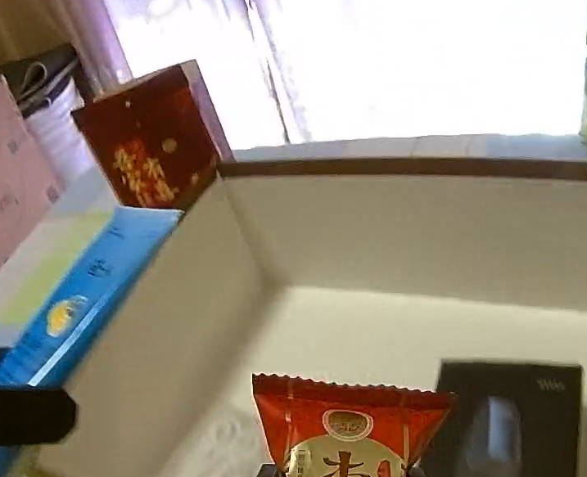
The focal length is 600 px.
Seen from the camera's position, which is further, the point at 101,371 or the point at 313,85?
the point at 313,85

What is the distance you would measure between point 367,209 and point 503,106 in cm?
113.5

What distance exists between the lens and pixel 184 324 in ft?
1.322

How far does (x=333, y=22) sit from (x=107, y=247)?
131.2 centimetres

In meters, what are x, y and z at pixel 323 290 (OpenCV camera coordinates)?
(0.023, 0.039, 0.464)

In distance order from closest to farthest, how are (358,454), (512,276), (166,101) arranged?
(358,454) < (512,276) < (166,101)

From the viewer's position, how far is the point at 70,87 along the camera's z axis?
1.546m

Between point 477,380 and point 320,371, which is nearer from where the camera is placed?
point 477,380

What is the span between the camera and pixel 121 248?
0.685ft

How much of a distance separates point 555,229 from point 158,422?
275 millimetres

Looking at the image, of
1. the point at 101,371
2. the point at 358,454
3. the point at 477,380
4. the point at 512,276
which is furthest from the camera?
the point at 512,276

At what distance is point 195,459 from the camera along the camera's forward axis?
356mm

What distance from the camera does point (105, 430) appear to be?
33.4 centimetres

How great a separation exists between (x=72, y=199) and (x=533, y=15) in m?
1.028

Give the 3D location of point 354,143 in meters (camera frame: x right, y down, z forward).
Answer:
(0.062, -0.101, 0.638)

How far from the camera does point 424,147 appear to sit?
0.594 m

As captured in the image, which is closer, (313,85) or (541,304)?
(541,304)

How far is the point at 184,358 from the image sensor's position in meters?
0.402

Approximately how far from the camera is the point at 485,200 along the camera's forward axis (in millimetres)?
348

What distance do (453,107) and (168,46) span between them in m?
0.756

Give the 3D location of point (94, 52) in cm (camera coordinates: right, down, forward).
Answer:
(-55.0, -52.7, 158.7)

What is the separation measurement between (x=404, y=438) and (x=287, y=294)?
349mm

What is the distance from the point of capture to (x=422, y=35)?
1.357 m
